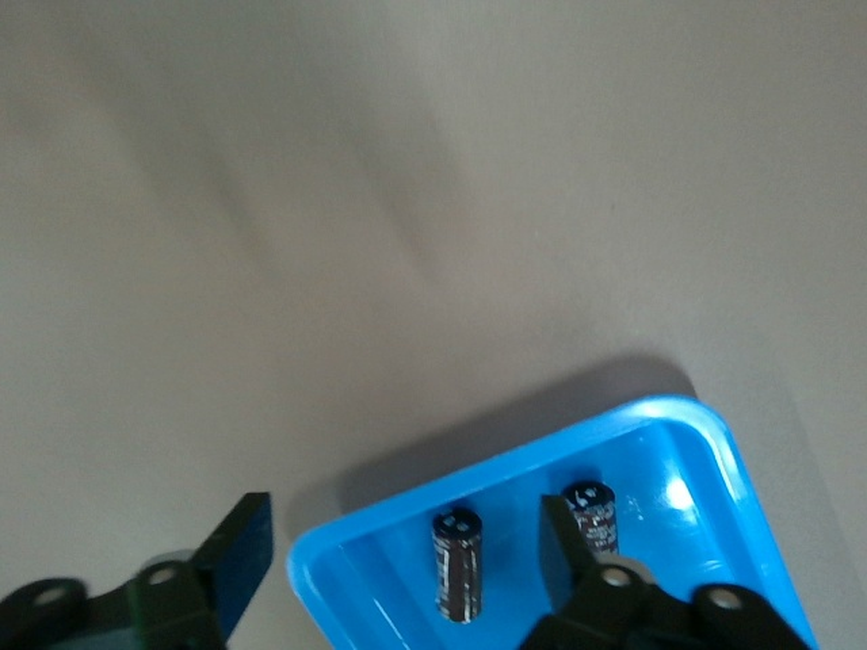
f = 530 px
If the picture stays fixed, which way must the frame move to put the blue tray at (691, 520) in the centre, left or right?
(A) right
(B) left
A
Would the right arm have the shorter reach to the blue tray at (691, 520), if arms stood at the photo's left and right edges?
(A) yes
(B) no
A
